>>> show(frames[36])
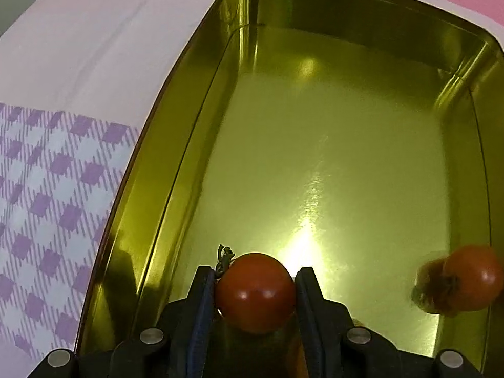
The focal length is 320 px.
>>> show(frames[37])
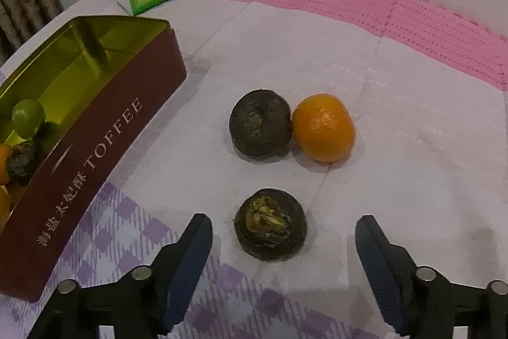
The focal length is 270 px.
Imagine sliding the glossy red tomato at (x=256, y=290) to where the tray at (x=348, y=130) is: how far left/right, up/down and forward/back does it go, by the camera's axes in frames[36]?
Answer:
Right by 5.0 centimetres, up by 6.9 centimetres, forward by 5.9 centimetres.
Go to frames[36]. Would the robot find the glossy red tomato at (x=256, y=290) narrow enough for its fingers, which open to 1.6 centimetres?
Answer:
No.
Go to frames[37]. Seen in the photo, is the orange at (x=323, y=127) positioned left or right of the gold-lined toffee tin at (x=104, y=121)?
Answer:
Right.
